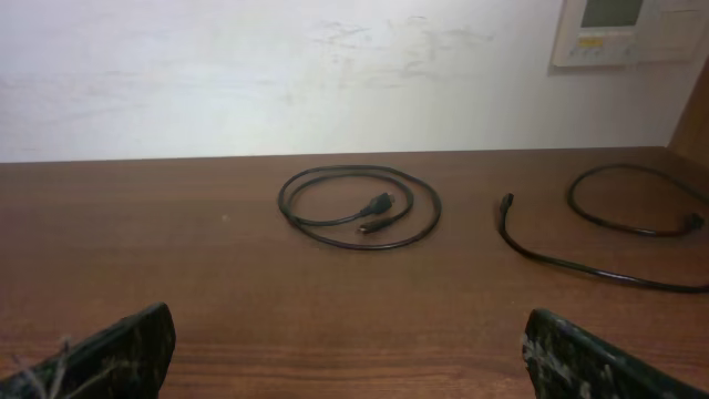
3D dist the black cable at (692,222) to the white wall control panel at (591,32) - 308 millimeters.
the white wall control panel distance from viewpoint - 545 millimeters.
